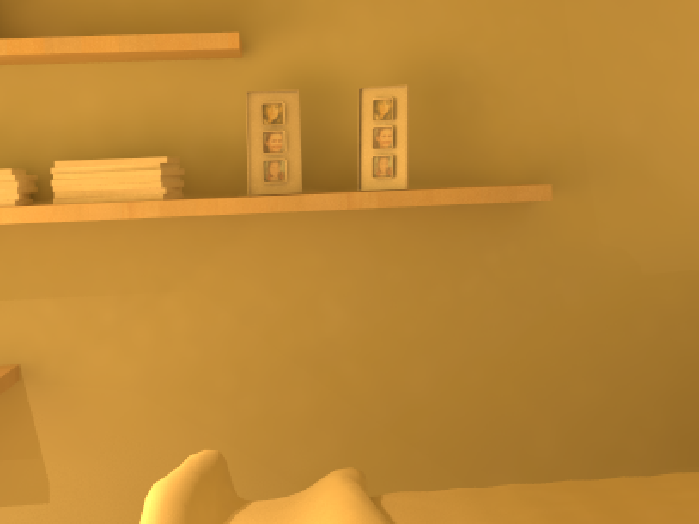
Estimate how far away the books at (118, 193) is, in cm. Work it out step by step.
Edges: (53, 194), (183, 194)
Actual size ≈ 32.1 cm
Size in the image = 183 - 53 = 130 px
Focal length ≈ 1520 px
Distance from the camera = focal length × actual size / size in the image = 1520 × 32.1 / 130 = 375.3 cm
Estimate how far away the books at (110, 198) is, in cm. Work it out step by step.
Edges: (53, 199), (182, 193)
Actual size ≈ 31.8 cm
Size in the image = √((182 - 53)² + (199 - 193)²) = 129 px
Distance from the camera = focal length × actual size / size in the image = 1520 × 31.8 / 129 = 374.7 cm
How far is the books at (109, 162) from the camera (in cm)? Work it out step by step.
Edges: (53, 165), (177, 161)
Actual size ≈ 31.0 cm
Size in the image = √((177 - 53)² + (165 - 161)²) = 124 px
Distance from the camera = focal length × actual size / size in the image = 1520 × 31.0 / 124 = 380.0 cm
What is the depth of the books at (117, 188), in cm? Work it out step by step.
Edges: (53, 190), (183, 187)
Actual size ≈ 32.3 cm
Size in the image = √((183 - 53)² + (190 - 187)²) = 130 px
Distance from the camera = focal length × actual size / size in the image = 1520 × 32.3 / 130 = 377.7 cm
